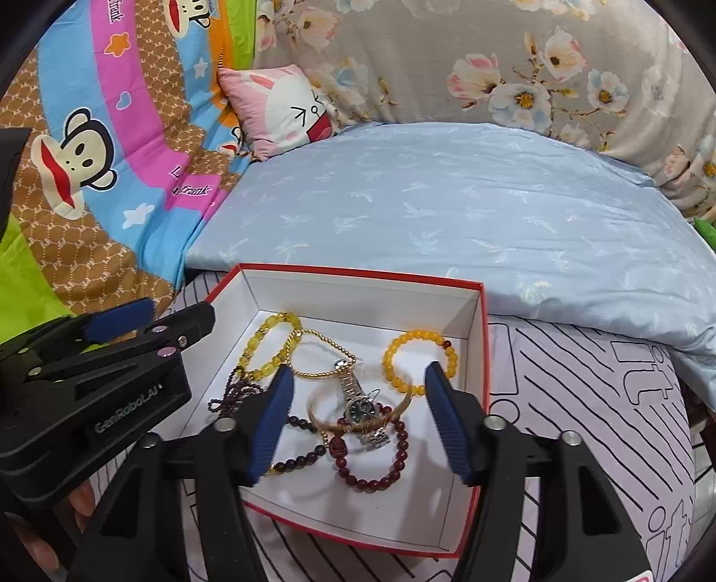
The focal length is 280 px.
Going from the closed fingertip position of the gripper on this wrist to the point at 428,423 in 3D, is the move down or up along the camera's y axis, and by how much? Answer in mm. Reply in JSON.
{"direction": "down", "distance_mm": 53}

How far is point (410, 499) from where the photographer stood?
14.6 cm

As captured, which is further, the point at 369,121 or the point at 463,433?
the point at 369,121

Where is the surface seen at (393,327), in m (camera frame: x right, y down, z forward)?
(0.031, 0.023, 0.253)

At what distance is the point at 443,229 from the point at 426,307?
135mm

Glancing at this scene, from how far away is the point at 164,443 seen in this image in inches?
2.41

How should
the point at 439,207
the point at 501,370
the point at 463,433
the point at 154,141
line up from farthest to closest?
the point at 154,141 → the point at 439,207 → the point at 501,370 → the point at 463,433

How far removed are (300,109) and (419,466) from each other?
920mm

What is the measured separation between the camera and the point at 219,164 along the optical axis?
1.674ft

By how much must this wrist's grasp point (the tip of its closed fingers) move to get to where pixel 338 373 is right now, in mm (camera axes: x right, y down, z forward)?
(-18, 24, 97)

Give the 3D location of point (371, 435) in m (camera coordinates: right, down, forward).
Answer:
(0.009, 0.095, 0.181)

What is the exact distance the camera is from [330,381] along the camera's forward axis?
0.735 feet

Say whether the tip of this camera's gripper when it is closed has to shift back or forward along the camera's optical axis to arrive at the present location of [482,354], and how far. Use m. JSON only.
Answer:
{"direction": "forward", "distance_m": 0.029}

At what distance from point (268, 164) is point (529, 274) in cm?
67.4

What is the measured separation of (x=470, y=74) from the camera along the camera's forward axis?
60.7 cm

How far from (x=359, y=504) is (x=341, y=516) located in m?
0.01

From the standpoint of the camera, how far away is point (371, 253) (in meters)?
0.29

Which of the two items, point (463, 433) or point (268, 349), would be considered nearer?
point (463, 433)

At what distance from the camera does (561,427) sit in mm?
158

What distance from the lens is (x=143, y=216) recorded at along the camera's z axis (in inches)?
13.78

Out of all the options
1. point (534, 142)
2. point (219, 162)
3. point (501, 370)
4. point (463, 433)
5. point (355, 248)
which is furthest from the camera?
point (534, 142)

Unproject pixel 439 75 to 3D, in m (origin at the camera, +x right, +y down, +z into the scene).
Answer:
(0.257, -0.726, 0.647)

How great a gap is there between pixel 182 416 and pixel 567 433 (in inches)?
10.57

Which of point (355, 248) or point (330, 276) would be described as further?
point (355, 248)

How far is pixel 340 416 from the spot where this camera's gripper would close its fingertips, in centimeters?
8.8

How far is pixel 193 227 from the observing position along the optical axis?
0.39 metres

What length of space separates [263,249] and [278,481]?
0.26 meters
